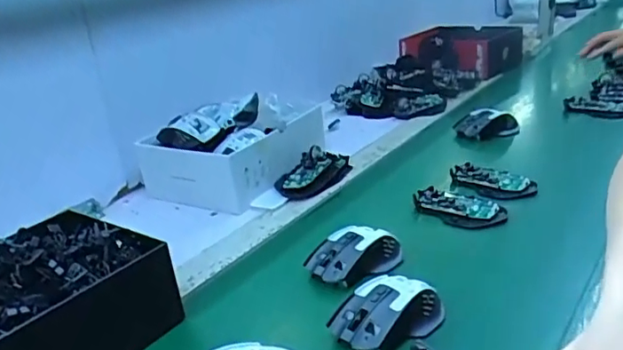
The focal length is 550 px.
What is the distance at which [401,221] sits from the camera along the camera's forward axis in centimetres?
69.4

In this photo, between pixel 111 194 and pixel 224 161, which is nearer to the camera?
pixel 224 161

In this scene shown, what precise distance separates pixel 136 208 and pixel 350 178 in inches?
12.75

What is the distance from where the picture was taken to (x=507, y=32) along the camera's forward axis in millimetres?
1226

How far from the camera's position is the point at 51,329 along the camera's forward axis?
18.22 inches

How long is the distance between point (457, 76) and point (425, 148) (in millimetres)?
371

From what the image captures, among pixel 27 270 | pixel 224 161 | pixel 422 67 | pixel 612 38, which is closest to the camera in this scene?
pixel 27 270

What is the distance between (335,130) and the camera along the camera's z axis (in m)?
1.036

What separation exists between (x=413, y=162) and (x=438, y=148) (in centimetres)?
5.5

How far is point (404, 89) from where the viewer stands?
1121mm

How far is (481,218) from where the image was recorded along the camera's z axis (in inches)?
25.66

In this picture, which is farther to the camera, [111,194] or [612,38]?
[612,38]

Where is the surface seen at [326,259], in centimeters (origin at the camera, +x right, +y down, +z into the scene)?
(1.5, 8.9, 58.1)

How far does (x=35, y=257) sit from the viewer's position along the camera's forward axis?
0.502 m

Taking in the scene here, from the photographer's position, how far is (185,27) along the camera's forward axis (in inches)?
62.31

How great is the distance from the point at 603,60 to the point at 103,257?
96.6 cm

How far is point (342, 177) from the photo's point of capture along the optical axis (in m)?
0.831

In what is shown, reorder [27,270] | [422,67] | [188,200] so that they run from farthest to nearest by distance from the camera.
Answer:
[422,67] → [188,200] → [27,270]

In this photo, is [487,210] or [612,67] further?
[612,67]

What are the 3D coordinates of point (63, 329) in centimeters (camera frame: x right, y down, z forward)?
(-21.1, 13.1, 46.9)

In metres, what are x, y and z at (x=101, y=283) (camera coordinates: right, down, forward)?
(-0.183, 0.095, 0.482)

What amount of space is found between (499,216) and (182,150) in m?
0.431

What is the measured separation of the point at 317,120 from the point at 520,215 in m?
0.386
